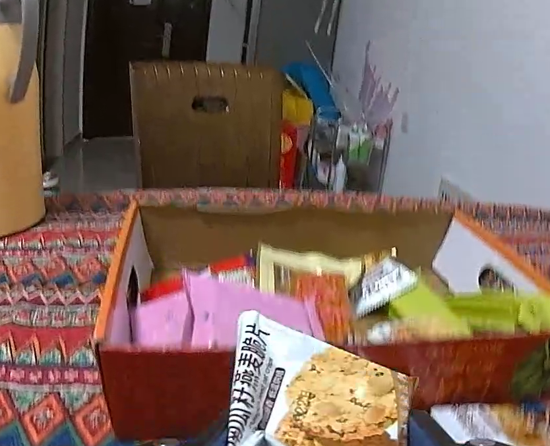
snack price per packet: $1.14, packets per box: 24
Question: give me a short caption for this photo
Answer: a box of assorted wrapped snacks on a brightly patterned tablecloth.

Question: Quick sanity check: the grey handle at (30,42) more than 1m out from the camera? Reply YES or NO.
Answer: NO

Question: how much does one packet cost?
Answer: $1.14 per packet

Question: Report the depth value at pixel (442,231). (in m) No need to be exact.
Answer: 0.50

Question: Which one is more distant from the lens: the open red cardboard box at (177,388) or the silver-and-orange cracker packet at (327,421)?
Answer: open red cardboard box

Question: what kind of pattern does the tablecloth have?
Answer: it has rows of colourful zigzags, diamonds and other geometric shapes.

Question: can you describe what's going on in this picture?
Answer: an open cardboard box full of wrapped snacks sits on a table with a colourful patterned cloth, and another packet is held up close to the camera. part of a yellow jug shows on the left. behind the table there's a big piece of brown cardboard, a cluttered rack and a dark door.

